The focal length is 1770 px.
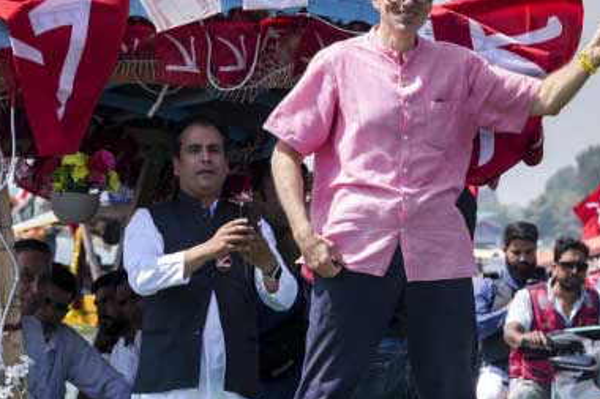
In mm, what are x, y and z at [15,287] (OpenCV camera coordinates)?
(-1167, 362, 7247)

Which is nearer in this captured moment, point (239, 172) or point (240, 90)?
point (240, 90)

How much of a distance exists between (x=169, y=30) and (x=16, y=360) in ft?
4.91

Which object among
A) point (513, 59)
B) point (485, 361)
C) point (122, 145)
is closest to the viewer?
point (513, 59)

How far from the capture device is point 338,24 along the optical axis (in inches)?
289

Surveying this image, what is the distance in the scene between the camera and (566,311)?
35.3 feet

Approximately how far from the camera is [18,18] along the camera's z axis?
6748 millimetres

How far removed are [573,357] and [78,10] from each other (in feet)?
15.9

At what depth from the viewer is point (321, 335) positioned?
621 centimetres

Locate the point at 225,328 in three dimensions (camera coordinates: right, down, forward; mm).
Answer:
(-289, 499, 6844)

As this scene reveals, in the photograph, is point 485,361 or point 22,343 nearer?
point 22,343

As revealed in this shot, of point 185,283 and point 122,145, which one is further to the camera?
point 122,145

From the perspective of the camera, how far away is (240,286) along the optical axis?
691cm

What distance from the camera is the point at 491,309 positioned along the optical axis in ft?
36.3

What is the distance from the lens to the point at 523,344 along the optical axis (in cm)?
1042

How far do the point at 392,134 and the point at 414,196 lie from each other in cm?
23

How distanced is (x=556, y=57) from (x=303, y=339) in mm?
1644

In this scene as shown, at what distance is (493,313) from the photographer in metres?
11.0

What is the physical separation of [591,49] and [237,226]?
1.42 m

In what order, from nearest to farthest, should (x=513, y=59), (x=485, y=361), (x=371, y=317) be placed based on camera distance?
(x=371, y=317)
(x=513, y=59)
(x=485, y=361)

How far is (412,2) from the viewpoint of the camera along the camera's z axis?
19.8ft

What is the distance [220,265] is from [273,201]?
108 centimetres

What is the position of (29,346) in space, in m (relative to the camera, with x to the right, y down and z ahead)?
(-1.24, 0.67, 8.10)
